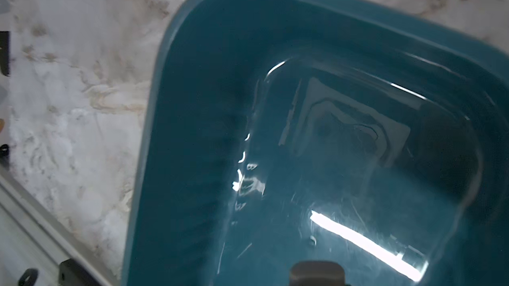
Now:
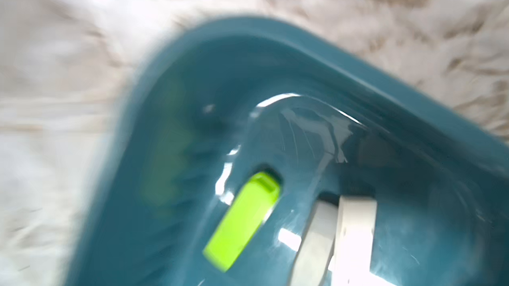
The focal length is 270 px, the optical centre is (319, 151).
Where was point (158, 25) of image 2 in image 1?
hidden
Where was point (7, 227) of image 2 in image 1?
[120, 189]
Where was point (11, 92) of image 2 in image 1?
[123, 79]
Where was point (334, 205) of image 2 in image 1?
moved
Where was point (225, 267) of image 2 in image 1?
hidden
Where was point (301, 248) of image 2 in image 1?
moved
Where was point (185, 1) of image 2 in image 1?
out of view
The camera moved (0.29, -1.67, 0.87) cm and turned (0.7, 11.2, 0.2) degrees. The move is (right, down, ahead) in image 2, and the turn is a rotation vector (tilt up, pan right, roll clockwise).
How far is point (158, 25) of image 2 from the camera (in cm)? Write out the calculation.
Same point in image 1: hidden, so can't triangulate
Estimated depth: about 15.7 cm
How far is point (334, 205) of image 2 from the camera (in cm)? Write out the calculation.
Same point in image 1: it moved, so can't triangulate
Estimated depth: about 14.3 cm
